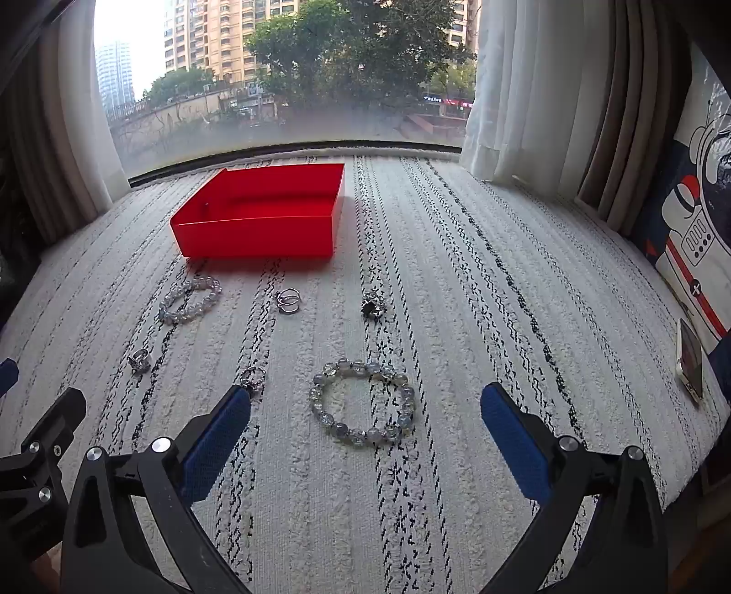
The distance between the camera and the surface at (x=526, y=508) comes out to 13.1 cm.
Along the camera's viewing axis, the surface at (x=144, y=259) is 31.5 cm out.
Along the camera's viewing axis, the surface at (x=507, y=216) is 41.0 cm out.
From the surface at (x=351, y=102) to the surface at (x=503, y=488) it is 71.5 cm.
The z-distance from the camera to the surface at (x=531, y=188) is 52.1 cm.
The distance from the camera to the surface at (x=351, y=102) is 52.8 cm.
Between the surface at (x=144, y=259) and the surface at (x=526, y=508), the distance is 51.2 cm.
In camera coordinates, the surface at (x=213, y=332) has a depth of 23.3 cm.
